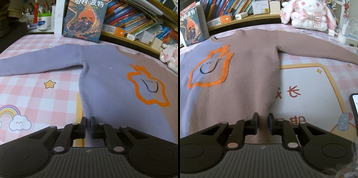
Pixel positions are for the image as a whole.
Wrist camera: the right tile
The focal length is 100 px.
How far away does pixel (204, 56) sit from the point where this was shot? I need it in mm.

~287 mm.

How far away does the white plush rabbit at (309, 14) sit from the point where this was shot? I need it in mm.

~301 mm.

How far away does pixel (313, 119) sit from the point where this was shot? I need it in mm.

~159 mm.

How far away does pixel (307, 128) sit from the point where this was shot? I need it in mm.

~80 mm.

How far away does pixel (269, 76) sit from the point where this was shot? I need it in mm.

~203 mm.

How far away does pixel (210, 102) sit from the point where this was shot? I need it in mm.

~183 mm.

